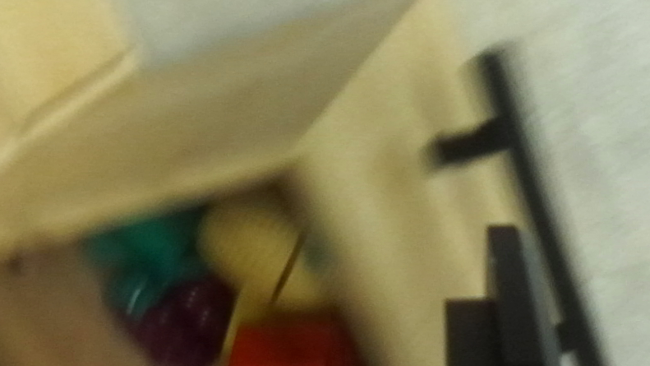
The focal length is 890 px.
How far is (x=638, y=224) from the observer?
0.343 meters

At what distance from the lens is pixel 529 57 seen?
32.9cm

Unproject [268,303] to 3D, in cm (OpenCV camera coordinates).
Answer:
(-2.2, 4.9, 36.8)

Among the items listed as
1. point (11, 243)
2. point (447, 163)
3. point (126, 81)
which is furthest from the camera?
point (126, 81)

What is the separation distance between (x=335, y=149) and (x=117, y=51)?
183 mm

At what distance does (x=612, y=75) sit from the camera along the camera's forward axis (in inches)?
12.61

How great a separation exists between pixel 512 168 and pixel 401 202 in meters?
0.037

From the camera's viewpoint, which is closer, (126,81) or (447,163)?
(447,163)

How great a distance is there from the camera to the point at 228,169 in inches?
8.23

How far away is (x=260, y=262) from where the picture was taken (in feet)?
1.193

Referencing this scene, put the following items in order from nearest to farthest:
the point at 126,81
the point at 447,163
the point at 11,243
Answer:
the point at 11,243 → the point at 447,163 → the point at 126,81

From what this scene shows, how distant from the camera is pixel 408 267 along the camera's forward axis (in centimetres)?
25.1

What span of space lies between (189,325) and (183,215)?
0.159ft

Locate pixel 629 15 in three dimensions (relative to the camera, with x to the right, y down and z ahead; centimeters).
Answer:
(10.9, -6.0, 30.9)

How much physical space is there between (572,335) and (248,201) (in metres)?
0.143

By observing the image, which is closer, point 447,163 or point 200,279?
point 447,163

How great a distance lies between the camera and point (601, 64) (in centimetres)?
32.0

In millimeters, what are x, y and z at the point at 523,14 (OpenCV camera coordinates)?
(73, -62, 323)

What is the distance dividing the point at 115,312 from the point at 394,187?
0.186 metres

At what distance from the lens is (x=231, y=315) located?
37.9 cm

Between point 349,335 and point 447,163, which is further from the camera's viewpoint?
point 349,335

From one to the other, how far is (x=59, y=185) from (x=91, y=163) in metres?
0.012

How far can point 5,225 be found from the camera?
0.243 m
